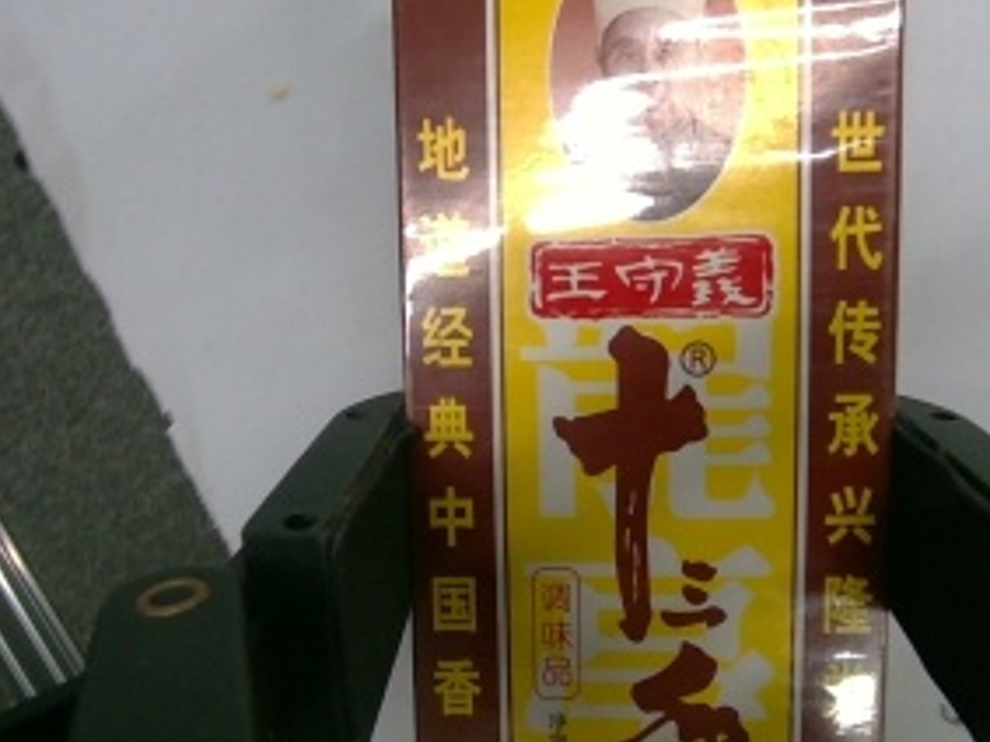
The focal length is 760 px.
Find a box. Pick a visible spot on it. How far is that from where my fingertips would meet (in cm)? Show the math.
Where the fingertips would meet: at (628, 453), depth ≈ 11.4 cm
Box: at (648, 124), depth ≈ 7.9 cm
Forward = object depth − fingertip depth = 7.9 − 11.4 = -3.5 cm
Right of the fingertips ≈ -0.1 cm
Down from the fingertips ≈ -3.6 cm
Straight-line distance = √(forward² + right² + down²) = √((-3.5)² + (-0.1)² + (-3.6)²) = 5.0 cm
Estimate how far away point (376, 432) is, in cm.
8.2
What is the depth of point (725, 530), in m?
0.082
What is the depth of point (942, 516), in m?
0.074
